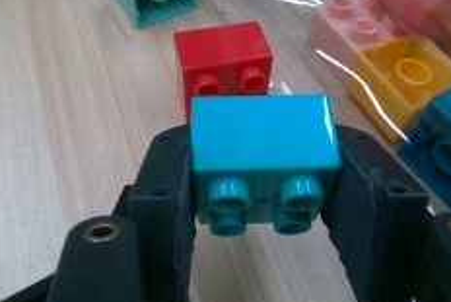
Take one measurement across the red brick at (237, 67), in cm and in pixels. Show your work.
Physical span ≈ 3.1 cm
Edge pixels: (181, 76), (271, 62)
Span in pixels = √((271 − 181)² + (76 − 62)²) = 91 px
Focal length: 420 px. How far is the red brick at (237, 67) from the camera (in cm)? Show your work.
Distance from the camera = focal length × physical span / span in pixels = 420 × 3.1 / 91 = 14.3 cm
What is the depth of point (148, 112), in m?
0.167
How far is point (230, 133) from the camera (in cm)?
8.2
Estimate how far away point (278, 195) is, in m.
0.084
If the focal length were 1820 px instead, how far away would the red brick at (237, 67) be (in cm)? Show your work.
Distance from the camera = focal length × physical span / span in pixels = 1820 × 3.1 / 91 = 62.0 cm
